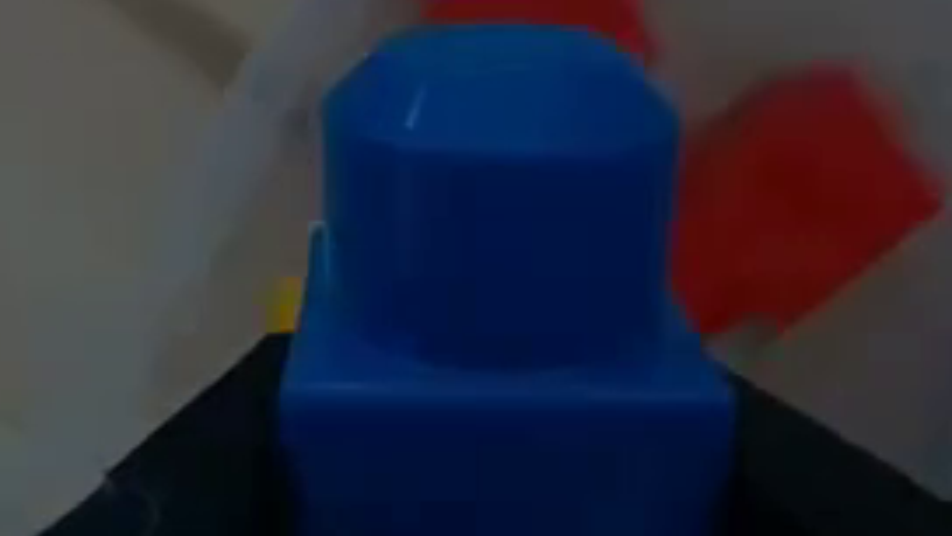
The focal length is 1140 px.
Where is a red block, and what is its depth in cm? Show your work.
Pixel: (803, 190)
Endpoints: (721, 118), (840, 287)
Apparent size = √((840 − 721)² + (287 − 118)²) = 207 px
Actual size ≈ 3.8 cm
Distance = focal length × actual size / apparent size = 1140 × 3.8 / 207 = 20.9 cm
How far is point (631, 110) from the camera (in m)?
0.084
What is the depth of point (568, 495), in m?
0.082
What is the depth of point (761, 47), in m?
0.233
